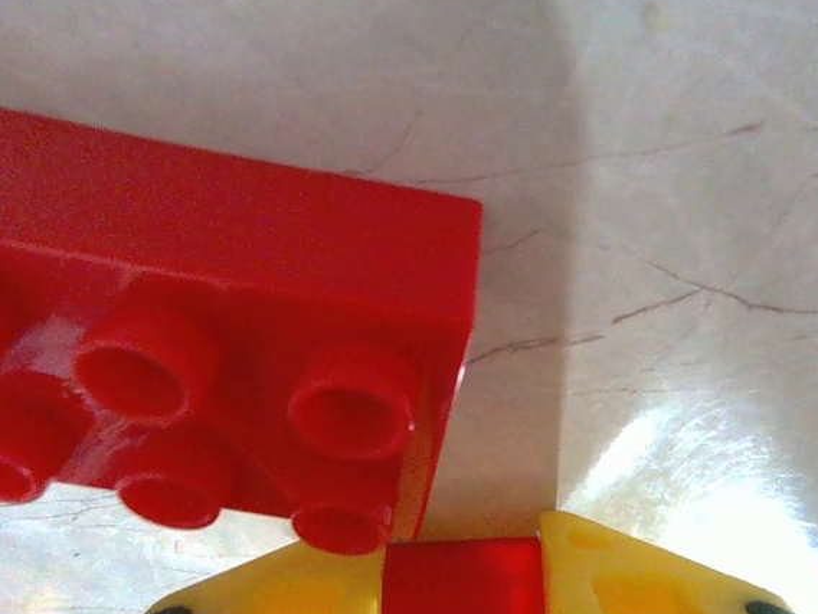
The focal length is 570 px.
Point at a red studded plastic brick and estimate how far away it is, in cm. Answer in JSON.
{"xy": [235, 332], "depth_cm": 4.2}
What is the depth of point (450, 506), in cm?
9.0
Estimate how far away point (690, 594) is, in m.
0.065
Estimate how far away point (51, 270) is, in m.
0.039
